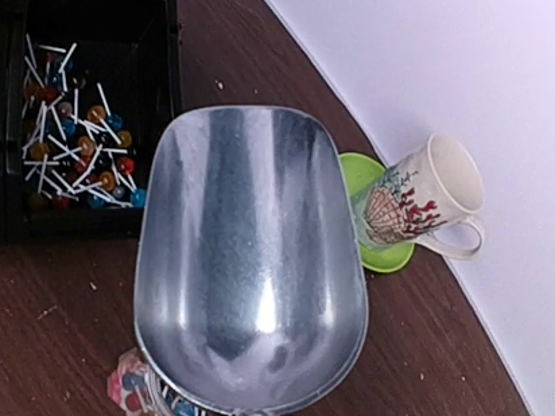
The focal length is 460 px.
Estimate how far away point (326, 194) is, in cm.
14.1
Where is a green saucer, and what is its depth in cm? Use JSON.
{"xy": [376, 263], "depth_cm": 49.9}
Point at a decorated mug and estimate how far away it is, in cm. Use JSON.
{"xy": [430, 191], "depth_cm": 41.2}
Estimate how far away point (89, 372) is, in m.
0.315
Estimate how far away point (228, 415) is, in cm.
8.8
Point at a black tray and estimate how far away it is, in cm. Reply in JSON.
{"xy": [124, 30], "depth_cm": 35.5}
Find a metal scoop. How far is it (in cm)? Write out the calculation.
Position in the image: (253, 300)
Endpoints: (135, 310), (367, 310)
Span in pixels = 367 − 135 = 232 px
Actual span ≈ 6.0 cm
Distance from the camera = focal length × actual span / span in pixels = 460 × 6.0 / 232 = 11.9 cm
